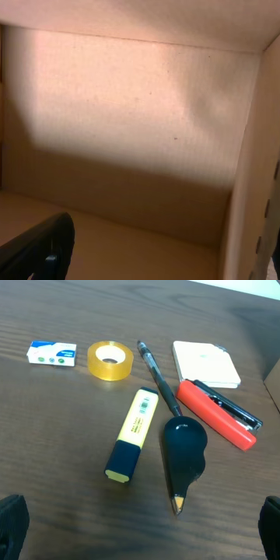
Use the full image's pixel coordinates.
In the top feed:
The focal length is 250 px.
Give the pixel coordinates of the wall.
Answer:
(263, 193)

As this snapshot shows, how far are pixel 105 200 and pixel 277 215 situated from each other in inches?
5.61

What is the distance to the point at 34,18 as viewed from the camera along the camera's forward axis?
154 mm

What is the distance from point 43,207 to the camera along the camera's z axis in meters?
0.199

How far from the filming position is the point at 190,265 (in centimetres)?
15.6

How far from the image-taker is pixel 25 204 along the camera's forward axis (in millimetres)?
202

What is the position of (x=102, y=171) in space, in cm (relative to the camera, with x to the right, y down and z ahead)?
(-2.6, 2.3, 18.8)

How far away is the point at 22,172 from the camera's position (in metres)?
0.213

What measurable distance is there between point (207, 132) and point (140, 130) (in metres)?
0.045

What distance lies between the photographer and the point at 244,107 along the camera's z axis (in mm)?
145

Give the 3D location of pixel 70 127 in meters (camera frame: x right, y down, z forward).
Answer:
(-0.050, -0.009, 0.190)

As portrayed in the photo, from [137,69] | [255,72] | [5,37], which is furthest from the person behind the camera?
[5,37]

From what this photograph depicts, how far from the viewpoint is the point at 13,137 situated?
0.687ft

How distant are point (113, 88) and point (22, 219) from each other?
11.0 centimetres

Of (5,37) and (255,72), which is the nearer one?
(255,72)

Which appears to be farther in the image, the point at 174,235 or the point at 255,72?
the point at 174,235

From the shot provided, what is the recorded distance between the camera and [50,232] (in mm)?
85

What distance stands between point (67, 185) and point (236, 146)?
0.129 metres
